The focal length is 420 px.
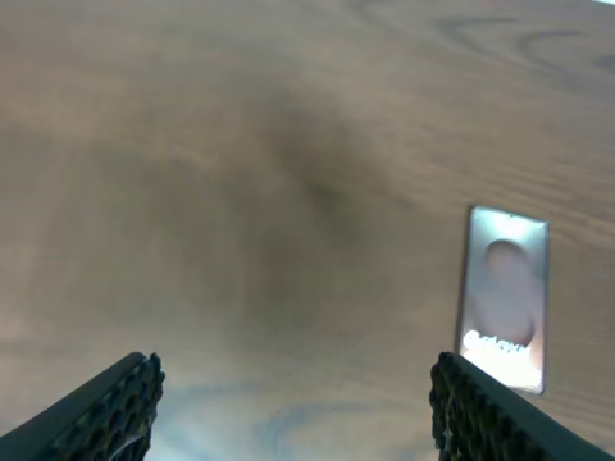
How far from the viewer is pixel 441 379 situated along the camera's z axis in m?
0.095

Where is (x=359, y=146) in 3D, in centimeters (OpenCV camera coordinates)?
(5.3, -8.6, 42.7)

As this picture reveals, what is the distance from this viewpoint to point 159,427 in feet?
1.041

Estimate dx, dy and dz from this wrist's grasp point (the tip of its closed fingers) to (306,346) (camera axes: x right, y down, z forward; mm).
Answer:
(3, 64, 258)

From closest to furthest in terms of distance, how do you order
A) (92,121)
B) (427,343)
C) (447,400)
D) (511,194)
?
(447,400) < (427,343) < (92,121) < (511,194)

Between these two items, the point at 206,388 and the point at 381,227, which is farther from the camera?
the point at 381,227

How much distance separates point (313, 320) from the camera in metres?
0.361

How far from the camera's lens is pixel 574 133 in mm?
470

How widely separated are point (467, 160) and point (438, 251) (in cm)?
11.0

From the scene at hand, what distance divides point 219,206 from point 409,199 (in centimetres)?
18.4

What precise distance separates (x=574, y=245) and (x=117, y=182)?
0.448m

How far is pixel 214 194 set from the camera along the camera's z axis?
0.388 m

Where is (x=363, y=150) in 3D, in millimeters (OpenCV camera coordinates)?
(56, -82, 427)

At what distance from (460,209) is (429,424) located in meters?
0.202

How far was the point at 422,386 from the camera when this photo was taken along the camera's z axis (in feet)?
1.161

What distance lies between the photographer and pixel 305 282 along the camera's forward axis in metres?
0.371

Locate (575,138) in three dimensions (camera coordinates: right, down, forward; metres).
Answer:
(0.299, -0.102, 0.468)

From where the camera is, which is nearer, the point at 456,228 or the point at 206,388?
the point at 206,388

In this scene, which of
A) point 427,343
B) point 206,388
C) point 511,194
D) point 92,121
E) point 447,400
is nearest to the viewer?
point 447,400

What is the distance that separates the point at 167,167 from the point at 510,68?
0.407 m

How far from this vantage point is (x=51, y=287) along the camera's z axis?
1.117 ft

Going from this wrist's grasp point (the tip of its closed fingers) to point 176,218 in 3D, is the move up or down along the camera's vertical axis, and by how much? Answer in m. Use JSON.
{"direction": "up", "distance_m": 0.045}

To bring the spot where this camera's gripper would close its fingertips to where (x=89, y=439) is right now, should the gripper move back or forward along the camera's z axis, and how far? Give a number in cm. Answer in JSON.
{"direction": "back", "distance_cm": 2.7}

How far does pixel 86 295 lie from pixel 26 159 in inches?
5.71

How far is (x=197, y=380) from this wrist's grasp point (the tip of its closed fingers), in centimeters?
26.6

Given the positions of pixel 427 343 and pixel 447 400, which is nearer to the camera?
pixel 447 400

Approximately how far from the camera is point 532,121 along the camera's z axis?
1.539ft
